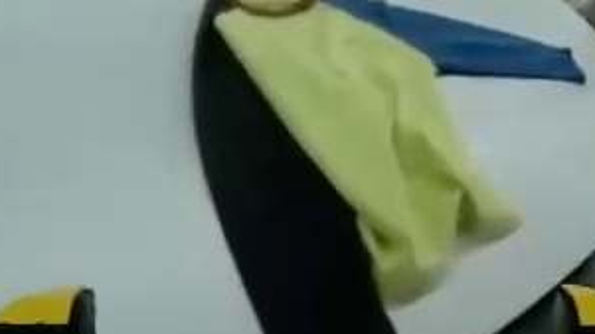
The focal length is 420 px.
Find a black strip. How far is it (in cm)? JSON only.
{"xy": [293, 240], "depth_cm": 31.5}
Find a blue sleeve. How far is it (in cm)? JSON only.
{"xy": [459, 46], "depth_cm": 54.9}
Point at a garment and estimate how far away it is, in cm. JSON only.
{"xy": [358, 97], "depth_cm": 40.6}
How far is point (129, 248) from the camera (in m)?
0.283
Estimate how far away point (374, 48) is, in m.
0.494
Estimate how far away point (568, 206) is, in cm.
39.8
